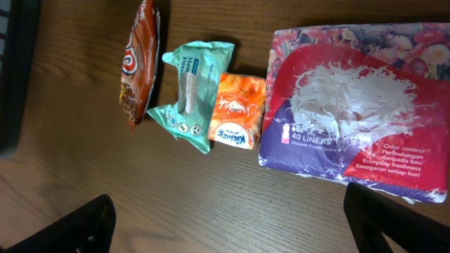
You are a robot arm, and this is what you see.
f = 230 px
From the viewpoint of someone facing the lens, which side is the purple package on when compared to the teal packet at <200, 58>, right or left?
left
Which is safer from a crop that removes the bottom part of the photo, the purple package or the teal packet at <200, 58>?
the teal packet
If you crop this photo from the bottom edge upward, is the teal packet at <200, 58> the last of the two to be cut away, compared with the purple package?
yes
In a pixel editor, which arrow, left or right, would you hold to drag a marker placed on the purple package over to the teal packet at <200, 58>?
left
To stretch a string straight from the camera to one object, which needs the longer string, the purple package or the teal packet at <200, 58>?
the teal packet
